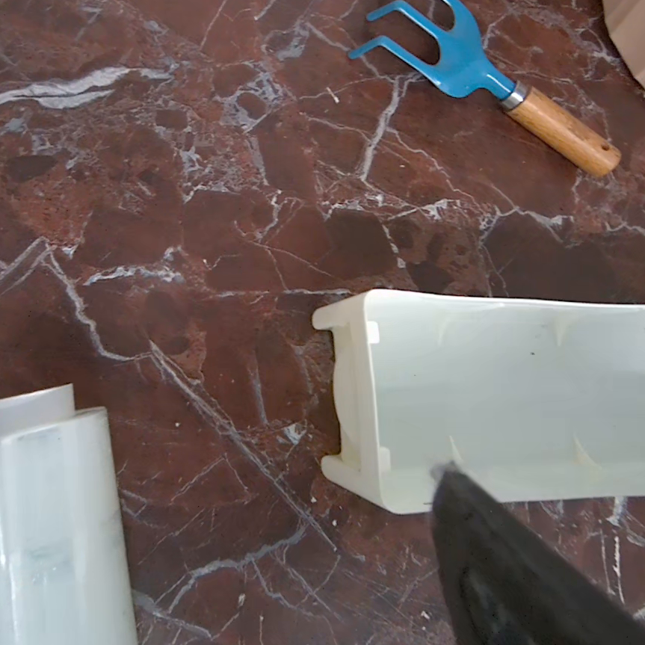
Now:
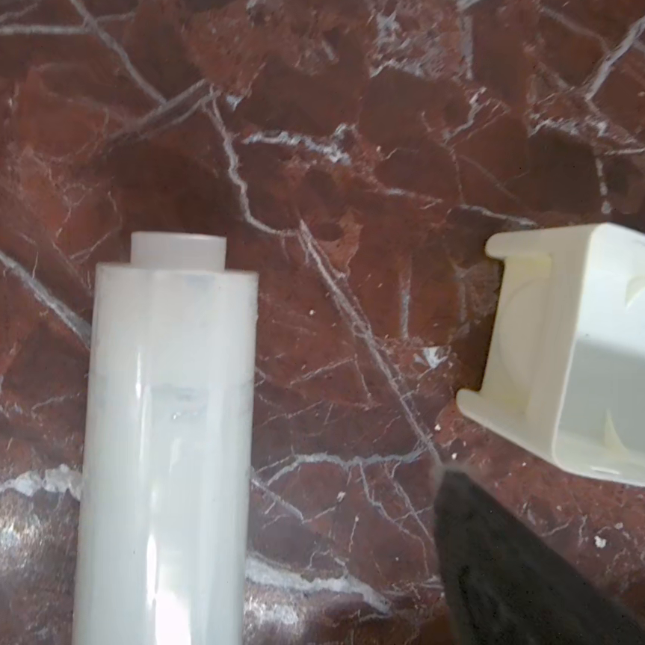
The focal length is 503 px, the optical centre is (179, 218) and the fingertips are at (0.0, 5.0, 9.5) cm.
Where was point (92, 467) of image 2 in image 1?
out of view
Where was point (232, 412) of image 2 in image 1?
[98, 554]
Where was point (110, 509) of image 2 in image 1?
out of view
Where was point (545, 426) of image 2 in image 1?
[374, 478]
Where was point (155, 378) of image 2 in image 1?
[18, 544]
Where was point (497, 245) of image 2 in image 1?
[319, 319]
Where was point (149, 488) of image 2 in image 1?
out of view
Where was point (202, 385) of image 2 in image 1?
[65, 536]
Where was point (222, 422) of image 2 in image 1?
[88, 568]
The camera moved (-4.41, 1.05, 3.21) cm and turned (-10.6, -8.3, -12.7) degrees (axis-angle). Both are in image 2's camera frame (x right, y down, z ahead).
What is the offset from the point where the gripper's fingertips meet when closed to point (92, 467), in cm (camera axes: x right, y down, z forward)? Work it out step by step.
Match in image 1: out of view, so can't triangulate
Depth ≈ 19.0 cm
Right of the camera ≈ -3.3 cm
Down from the camera ≈ 8.8 cm
From the fingertips = (right, down, depth) - fingertips = (-3.3, 8.8, 19.0) - (0.0, 5.0, 9.5) = (-3.3, 3.8, 9.5) cm
Would the fingertips close on that exact spot? no
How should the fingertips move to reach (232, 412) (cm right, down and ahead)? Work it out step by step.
Match in image 1: (98, 554)
Lens distortion: small
Without the rotation = (98, 554) rotated by (10.6, 8.3, 12.7) degrees = (121, 414)
Disparity in x = 121 - 232 = -111 px
Pixels from centre = 121 - 179 = -58 px
Depth = (focal length · move right - pixels from centre · move ahead) / disparity = (503 · (-4.41) - (-58) · 3.21) / (-111) = (-2218.23 - (-186.18)) / (-111) = -2032.05 / (-111) = 18.3 cm
Right of the camera ≈ 1.9 cm
Down from the camera ≈ 6.6 cm
From the fingertips = (right, down, depth) - fingertips = (1.9, 6.6, 18.3) - (0.0, 5.0, 9.5) = (1.9, 1.6, 8.8) cm
Would the fingertips close on that exact spot? no
